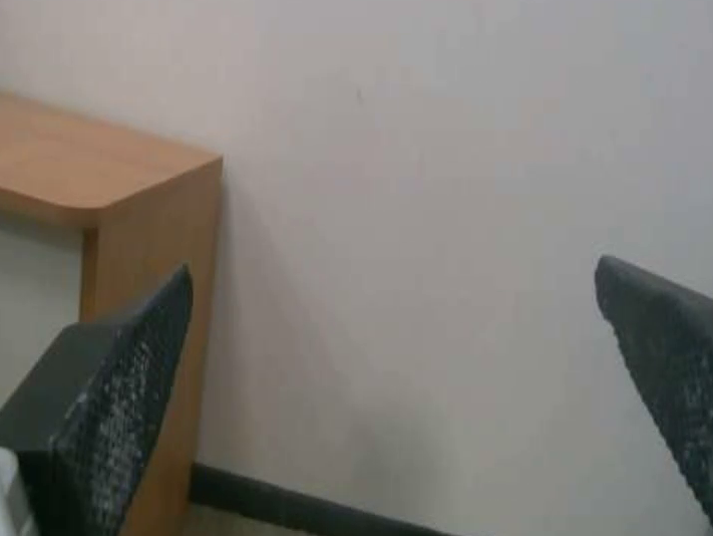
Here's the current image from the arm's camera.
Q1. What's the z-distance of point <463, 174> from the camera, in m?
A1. 0.700 metres.

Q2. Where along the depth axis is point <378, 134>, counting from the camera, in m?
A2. 0.691 metres.

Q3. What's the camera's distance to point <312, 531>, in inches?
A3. 32.3 inches.

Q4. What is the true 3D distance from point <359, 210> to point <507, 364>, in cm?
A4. 30.1 centimetres.

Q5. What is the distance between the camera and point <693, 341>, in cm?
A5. 9.3 centimetres.

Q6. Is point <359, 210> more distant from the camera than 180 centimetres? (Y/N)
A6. N.

